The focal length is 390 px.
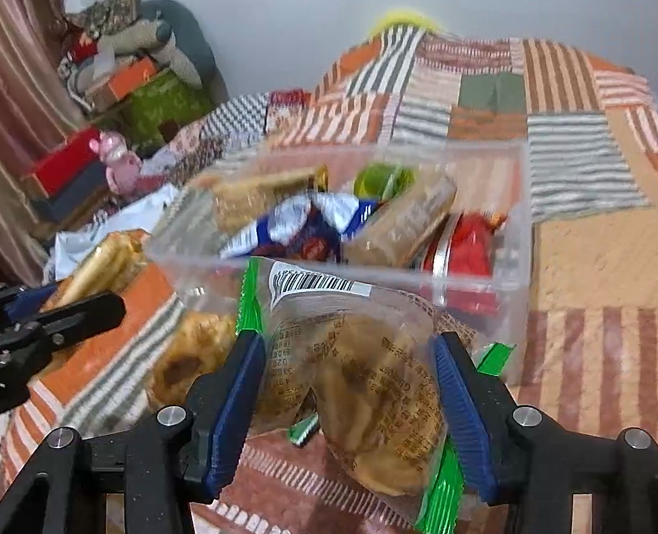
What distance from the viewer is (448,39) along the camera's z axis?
646 millimetres

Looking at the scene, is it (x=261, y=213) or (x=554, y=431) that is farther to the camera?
(x=261, y=213)

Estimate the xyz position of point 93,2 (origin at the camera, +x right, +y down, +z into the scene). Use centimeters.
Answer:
(-132.1, -142.4, 148.7)

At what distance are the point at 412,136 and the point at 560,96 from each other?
0.818 feet

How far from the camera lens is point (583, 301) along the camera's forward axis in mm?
203

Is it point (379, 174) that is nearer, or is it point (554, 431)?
point (554, 431)

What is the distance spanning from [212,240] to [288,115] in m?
0.78

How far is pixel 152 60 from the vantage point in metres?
1.44

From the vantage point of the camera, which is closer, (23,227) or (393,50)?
(393,50)

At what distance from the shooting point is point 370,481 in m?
0.11

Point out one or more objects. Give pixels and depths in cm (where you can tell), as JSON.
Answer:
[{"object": "pastry pack", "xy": [186, 364]}, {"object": "bin", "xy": [515, 232]}, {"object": "patchwork quilt", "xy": [642, 270], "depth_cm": 19.7}, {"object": "small green packet", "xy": [304, 431]}]

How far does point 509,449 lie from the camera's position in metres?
0.07

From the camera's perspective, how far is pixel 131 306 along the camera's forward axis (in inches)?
14.20

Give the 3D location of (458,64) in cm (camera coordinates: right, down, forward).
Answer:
(22.2, -34.9, 58.5)

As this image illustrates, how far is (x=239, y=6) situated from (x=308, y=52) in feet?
1.27

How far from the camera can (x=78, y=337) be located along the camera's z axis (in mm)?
146

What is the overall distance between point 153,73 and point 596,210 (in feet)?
5.64

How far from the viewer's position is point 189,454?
6.9 cm
